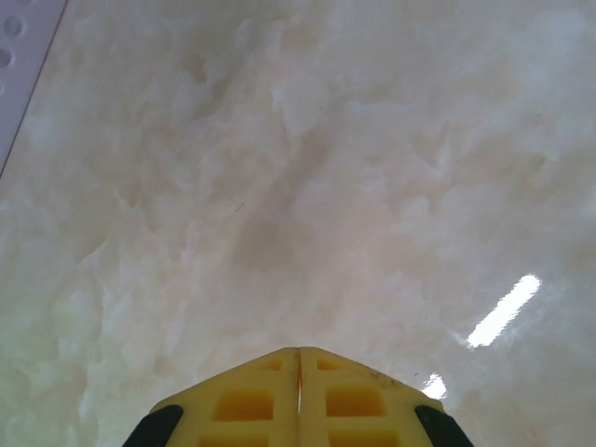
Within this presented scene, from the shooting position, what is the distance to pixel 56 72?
183 millimetres

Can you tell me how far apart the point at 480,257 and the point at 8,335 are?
249 mm

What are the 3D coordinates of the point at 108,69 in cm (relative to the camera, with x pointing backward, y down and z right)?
(-17.8, -7.8, -9.3)

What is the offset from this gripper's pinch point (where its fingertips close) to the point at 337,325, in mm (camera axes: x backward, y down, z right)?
(-77, 10, 18)

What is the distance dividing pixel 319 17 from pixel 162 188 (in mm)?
107

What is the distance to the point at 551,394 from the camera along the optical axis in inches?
6.20

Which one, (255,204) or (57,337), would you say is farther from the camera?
(57,337)

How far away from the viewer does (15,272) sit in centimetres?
19.8

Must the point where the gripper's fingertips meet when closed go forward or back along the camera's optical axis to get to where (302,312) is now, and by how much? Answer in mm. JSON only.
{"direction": "forward", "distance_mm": 80}

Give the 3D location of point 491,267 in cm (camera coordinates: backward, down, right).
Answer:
(-15.7, 1.7, 8.3)

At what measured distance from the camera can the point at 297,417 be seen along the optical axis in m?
0.061

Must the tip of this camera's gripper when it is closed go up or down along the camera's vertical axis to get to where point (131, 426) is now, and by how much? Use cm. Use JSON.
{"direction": "down", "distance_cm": 7.2}

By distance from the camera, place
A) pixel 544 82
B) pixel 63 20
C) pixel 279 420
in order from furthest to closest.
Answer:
pixel 63 20 → pixel 544 82 → pixel 279 420

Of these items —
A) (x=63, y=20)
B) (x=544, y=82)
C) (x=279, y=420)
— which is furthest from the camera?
(x=63, y=20)

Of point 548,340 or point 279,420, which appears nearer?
point 279,420

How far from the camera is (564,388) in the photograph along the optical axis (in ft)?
0.513

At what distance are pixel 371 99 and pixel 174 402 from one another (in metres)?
0.139

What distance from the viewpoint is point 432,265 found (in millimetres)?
161

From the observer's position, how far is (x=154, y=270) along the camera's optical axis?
0.184 meters

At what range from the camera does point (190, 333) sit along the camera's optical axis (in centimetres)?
18.4

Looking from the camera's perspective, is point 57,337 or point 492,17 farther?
point 57,337

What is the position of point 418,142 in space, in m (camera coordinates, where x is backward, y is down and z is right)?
(-0.157, -0.036, 0.052)

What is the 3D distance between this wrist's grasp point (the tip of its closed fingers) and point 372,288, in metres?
0.081

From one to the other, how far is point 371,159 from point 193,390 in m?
0.122

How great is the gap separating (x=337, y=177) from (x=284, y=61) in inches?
2.24

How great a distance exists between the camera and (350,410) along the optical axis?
7.3 centimetres

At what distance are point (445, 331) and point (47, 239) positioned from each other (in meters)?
0.205
